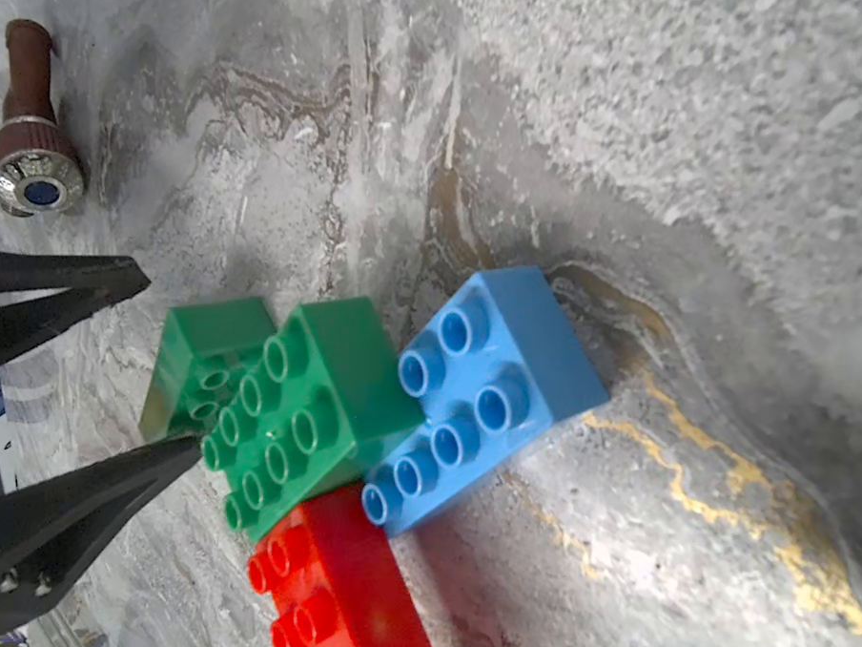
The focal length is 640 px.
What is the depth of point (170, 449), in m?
0.213
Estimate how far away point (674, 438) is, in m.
0.122
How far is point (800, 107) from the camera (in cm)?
9.9
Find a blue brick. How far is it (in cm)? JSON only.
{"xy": [498, 374], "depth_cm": 12.2}
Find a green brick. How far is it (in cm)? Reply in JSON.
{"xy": [320, 413], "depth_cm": 13.5}
